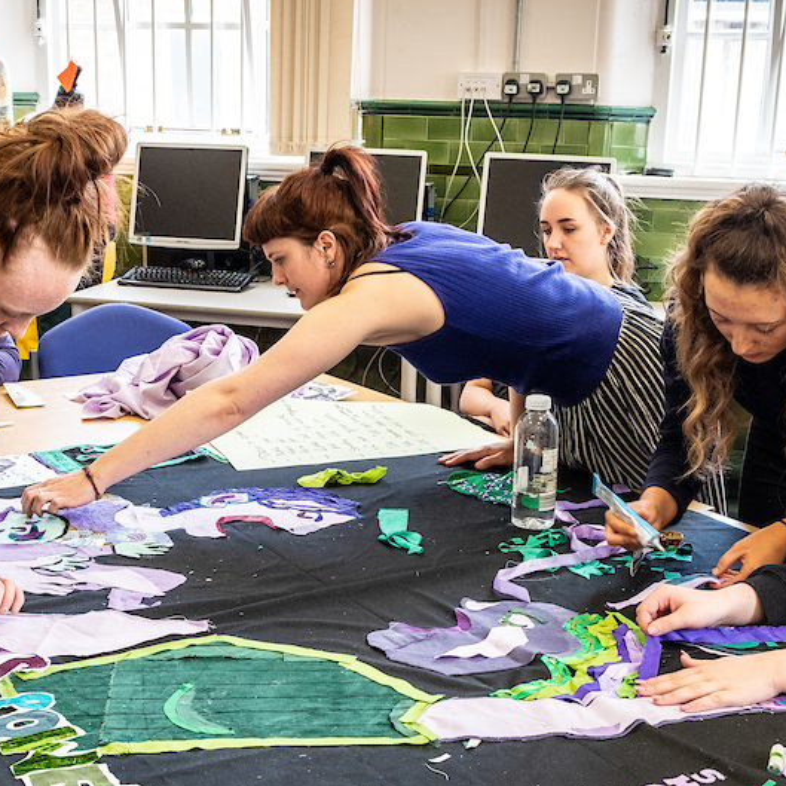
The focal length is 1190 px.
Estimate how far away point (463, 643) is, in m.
1.49
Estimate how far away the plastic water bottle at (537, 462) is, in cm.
194.5
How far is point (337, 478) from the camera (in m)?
2.16
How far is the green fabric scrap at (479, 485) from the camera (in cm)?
213.3
